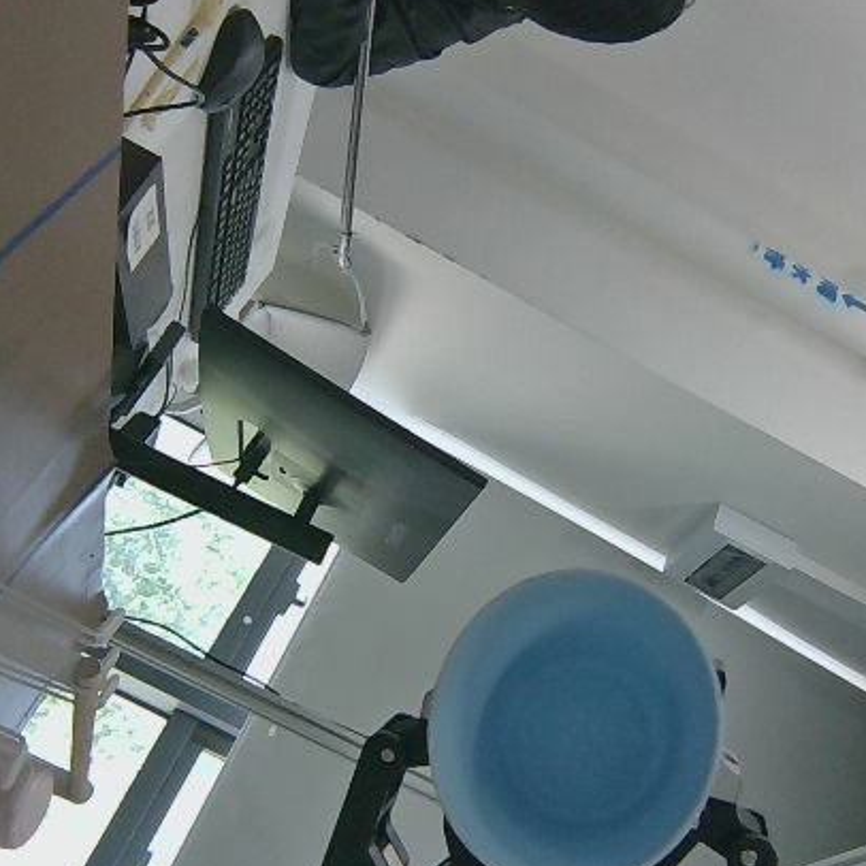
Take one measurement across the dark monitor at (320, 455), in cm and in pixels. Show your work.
True span ≈ 31.2 cm
Endpoints: (202, 381), (444, 533)
Span in pixels = √((444 − 202)² + (533 − 381)²) = 286 px
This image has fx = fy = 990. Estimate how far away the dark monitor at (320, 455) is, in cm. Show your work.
Depth = focal length × true span / span in pixels = 990 × 31.2 / 286 = 108.0 cm
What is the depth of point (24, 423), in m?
0.752
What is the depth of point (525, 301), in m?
2.317
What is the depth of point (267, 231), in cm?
155.4
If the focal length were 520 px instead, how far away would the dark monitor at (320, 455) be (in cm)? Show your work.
Depth = focal length × true span / span in pixels = 520 × 31.2 / 286 = 56.7 cm
